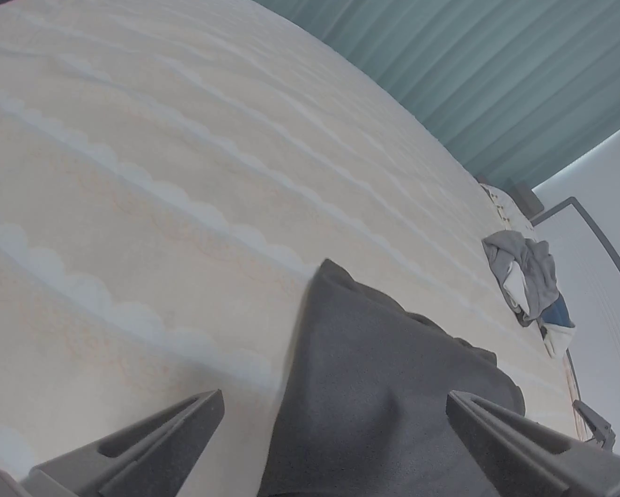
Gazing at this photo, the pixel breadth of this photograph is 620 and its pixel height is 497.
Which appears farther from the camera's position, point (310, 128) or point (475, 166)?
point (475, 166)

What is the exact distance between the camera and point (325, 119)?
0.34 m

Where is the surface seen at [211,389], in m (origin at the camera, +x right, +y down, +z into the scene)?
(-0.046, 0.063, 0.096)

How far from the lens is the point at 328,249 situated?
191 mm

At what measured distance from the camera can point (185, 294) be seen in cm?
11.6

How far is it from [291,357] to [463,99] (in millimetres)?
1666

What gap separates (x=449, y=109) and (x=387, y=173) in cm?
133.9

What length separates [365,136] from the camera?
39.2 cm

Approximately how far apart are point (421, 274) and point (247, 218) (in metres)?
0.19

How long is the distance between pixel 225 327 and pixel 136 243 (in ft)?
0.22

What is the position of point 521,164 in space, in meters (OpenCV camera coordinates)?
(1.433, -0.632, 1.284)

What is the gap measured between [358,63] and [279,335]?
1562mm

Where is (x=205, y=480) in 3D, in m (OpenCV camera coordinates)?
(-0.047, 0.094, 0.070)

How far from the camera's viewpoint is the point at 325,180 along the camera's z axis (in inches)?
9.69

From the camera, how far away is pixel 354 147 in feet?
1.11

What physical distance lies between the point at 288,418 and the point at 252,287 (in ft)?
0.24

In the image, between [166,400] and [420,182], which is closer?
[166,400]

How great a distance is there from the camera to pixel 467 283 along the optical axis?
32.2 centimetres

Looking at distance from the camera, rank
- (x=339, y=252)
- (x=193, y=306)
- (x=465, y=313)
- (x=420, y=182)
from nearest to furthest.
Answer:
(x=193, y=306)
(x=339, y=252)
(x=465, y=313)
(x=420, y=182)

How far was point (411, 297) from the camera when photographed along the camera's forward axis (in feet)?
0.72

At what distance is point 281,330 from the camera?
13.2 cm

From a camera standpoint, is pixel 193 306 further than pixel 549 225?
No

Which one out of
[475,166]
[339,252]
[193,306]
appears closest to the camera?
[193,306]
